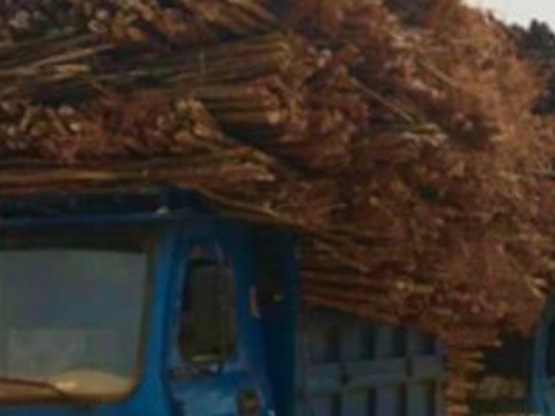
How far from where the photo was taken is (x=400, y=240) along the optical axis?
10215 mm

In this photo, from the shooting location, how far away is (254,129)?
30.0 ft

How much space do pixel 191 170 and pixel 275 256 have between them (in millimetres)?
1124

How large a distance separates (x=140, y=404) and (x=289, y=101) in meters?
1.64

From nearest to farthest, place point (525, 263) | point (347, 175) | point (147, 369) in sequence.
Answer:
1. point (147, 369)
2. point (347, 175)
3. point (525, 263)

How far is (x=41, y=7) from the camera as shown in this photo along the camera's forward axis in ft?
30.2

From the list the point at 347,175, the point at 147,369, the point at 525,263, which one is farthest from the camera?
the point at 525,263

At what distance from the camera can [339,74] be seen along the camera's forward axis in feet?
31.5

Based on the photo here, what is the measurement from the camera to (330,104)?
31.3ft

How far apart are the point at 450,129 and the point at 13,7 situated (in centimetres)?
264

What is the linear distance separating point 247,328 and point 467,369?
3004mm

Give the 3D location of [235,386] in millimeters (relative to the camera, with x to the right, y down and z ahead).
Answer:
(-195, 825, 9157)

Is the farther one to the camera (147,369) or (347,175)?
(347,175)

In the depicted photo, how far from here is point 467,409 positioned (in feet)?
45.7

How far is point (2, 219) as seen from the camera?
29.4ft

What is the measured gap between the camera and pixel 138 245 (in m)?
8.79

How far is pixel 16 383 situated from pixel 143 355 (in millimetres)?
550

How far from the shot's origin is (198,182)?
350 inches

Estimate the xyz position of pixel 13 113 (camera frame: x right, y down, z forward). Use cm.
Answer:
(-119, -42, 894)

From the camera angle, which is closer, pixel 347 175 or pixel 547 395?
pixel 347 175

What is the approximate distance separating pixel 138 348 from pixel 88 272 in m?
0.49

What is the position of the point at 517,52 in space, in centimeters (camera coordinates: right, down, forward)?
(180, -117, 1493)

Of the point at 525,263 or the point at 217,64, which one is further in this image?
the point at 525,263
